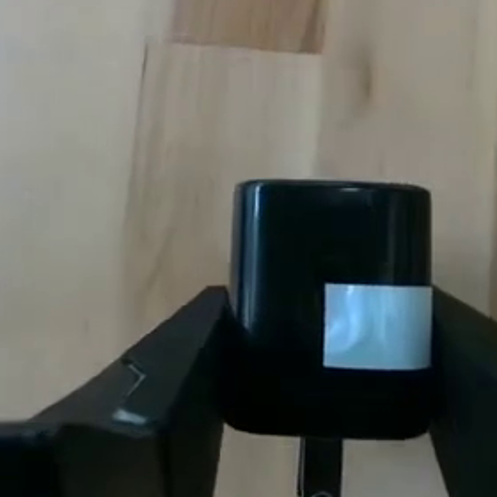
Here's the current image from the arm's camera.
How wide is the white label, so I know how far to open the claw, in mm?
16 millimetres

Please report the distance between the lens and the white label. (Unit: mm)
87 millimetres

